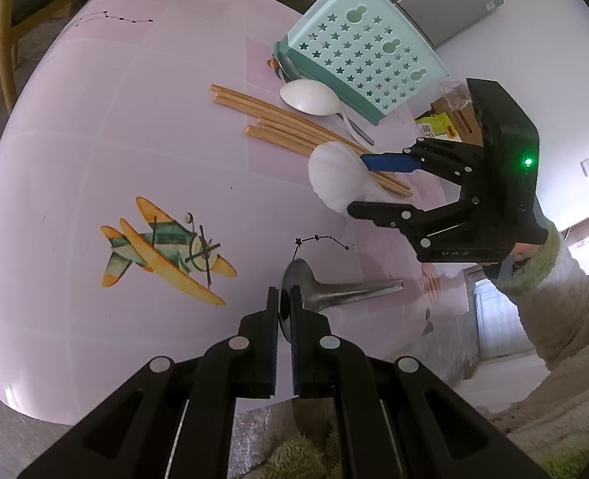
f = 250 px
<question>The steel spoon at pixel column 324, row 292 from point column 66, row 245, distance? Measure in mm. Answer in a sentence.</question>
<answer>The distance from the steel spoon at pixel column 324, row 292 to point column 66, row 245 is 151 mm.</answer>
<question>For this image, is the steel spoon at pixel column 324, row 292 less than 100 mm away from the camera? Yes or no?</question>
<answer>No.</answer>
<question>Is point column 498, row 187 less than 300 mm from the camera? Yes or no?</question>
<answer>Yes.</answer>
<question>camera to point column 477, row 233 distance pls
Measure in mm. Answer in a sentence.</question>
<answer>Measured from the camera, point column 477, row 233 is 143 mm away.</answer>
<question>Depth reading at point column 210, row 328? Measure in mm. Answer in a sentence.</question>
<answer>From where the picture was taken, point column 210, row 328 is about 117 mm away.</answer>
